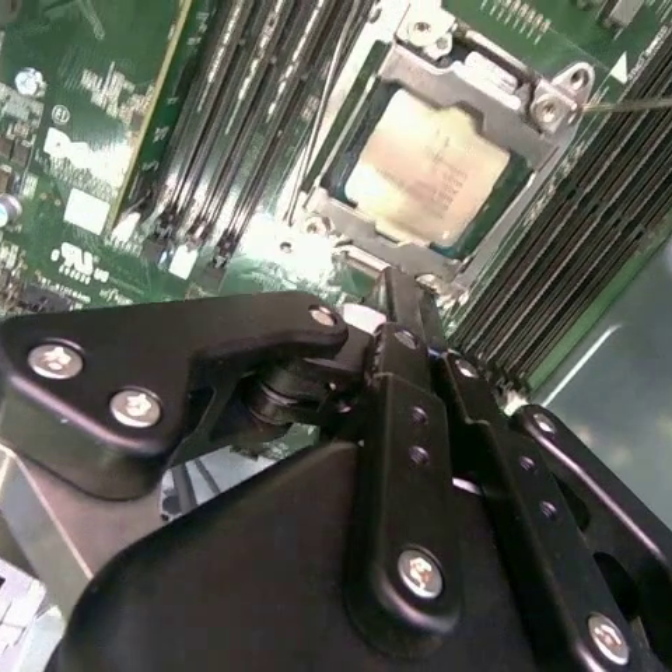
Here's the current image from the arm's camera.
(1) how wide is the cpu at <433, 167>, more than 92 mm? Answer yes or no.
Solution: No.
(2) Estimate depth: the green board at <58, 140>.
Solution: Roughly 180 mm.
